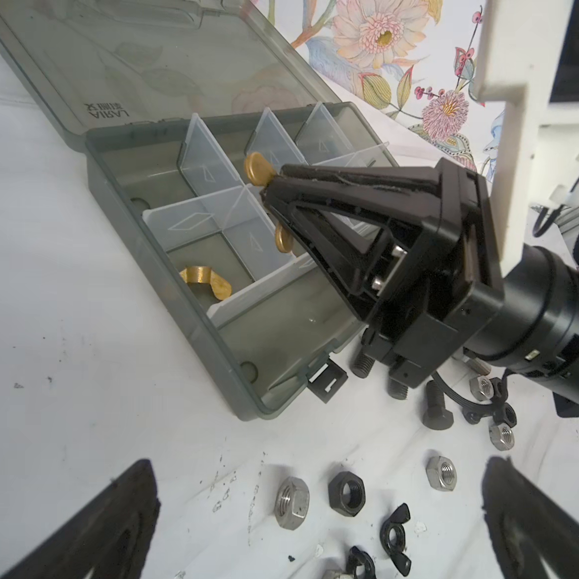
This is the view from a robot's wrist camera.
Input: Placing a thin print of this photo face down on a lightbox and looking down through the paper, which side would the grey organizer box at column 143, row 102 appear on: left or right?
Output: Right.
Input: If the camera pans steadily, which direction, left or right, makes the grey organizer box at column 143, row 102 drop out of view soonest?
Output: Right.
